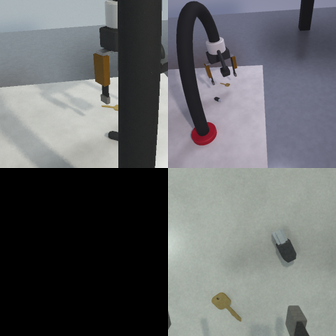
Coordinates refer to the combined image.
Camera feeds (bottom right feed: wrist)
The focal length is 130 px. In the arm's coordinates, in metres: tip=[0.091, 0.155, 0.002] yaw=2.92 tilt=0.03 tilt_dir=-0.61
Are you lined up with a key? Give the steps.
Key: pixel (224, 304)
Going straight down, the gripper lands at: (233, 276)
Error right in the picture ≈ -0.013 m
Error up in the picture ≈ -0.041 m
Picture right, in the arm's axes = (cos(yaw), sin(yaw)) = (cos(2.92), sin(2.92)) = (-0.976, 0.220)
Picture up, in the arm's axes = (-sin(yaw), cos(yaw)) = (-0.220, -0.976)
Move = error right × picture right + error up × picture up = -0.013 × (-0.976, 0.220) + (-0.041) × (-0.220, -0.976) = (0.022, 0.037) m
Goal = tip + move = (0.091, 0.155) + (0.022, 0.037) = (0.113, 0.192) m
Distance to move = √(0.022² + 0.037²) = 0.043 m
Lined up (within 0.02 m)? 0.043 ≥ 0.02, so no
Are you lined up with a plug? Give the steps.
Plug: pixel (284, 245)
Going straight down, the gripper lands at: (233, 276)
Error right in the picture ≈ 0.057 m
Error up in the picture ≈ 0.047 m
Picture right, in the arm's axes = (cos(yaw), sin(yaw)) = (cos(2.92), sin(2.92)) = (-0.976, 0.220)
Picture up, in the arm's axes = (-sin(yaw), cos(yaw)) = (-0.220, -0.976)
Move = error right × picture right + error up × picture up = 0.057 × (-0.976, 0.220) + 0.047 × (-0.220, -0.976) = (-0.066, -0.033) m
Goal = tip + move = (0.091, 0.155) + (-0.066, -0.033) = (0.025, 0.122) m
Distance to move = √((-0.066)² + (-0.033)²) = 0.074 m
Lined up (within 0.02 m)? 0.074 ≥ 0.02, so no
